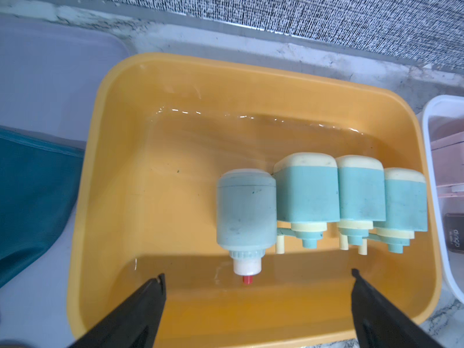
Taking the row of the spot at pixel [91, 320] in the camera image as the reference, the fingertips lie above it.
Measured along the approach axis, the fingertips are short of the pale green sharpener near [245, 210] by 6.4 cm.
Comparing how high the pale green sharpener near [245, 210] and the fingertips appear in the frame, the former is higher.
